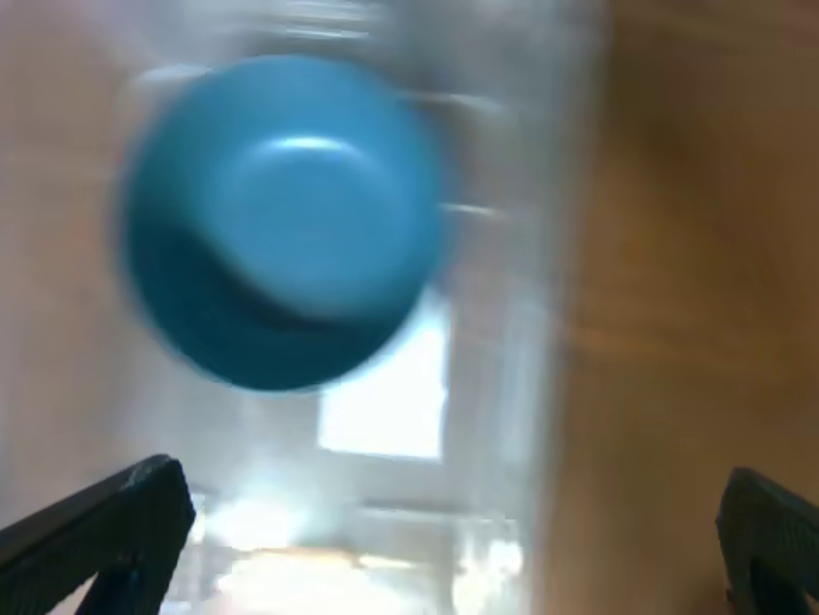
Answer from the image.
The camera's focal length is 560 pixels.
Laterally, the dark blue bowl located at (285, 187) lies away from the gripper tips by 0.098 m to the left.
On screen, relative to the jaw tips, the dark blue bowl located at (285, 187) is higher.
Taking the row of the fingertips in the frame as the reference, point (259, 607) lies below it.
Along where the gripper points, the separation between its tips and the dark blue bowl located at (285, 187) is 0.261 m.
